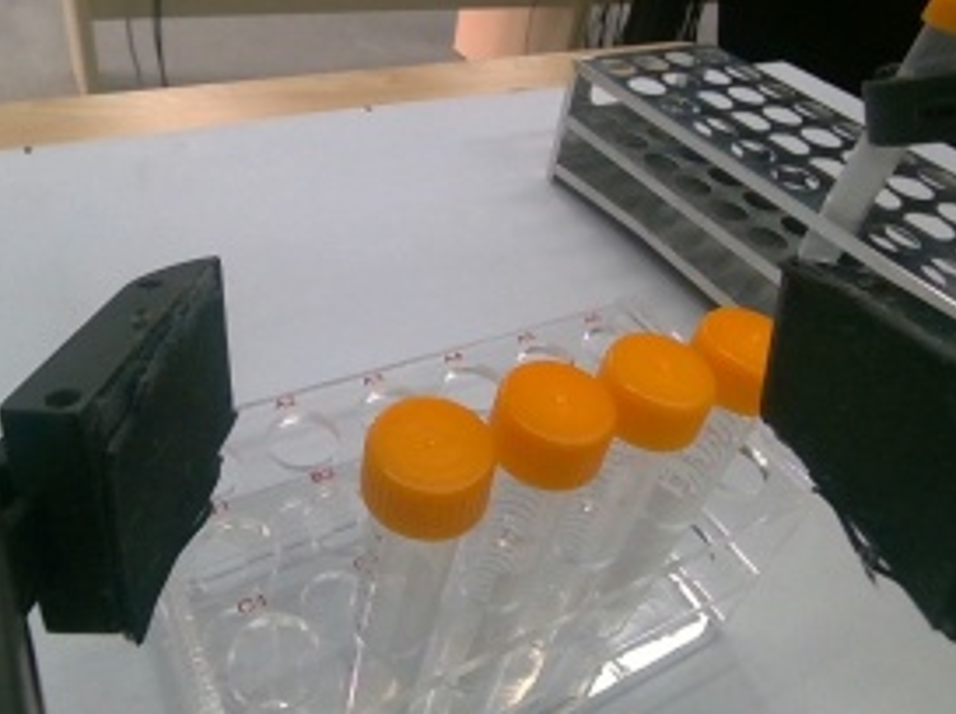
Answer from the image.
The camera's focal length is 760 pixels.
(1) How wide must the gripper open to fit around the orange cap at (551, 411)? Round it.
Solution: Around 2 centimeters across.
